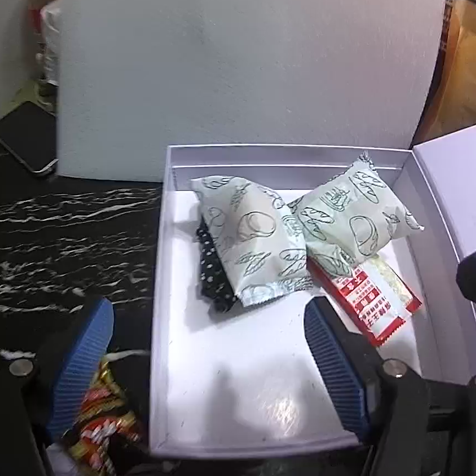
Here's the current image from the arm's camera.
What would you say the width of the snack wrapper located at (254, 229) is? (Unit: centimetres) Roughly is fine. 6 cm
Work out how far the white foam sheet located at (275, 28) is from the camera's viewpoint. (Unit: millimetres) 233 mm
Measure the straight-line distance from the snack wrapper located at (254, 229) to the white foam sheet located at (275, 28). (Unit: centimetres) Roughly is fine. 16 cm
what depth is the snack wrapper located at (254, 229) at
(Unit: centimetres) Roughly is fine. 21 cm
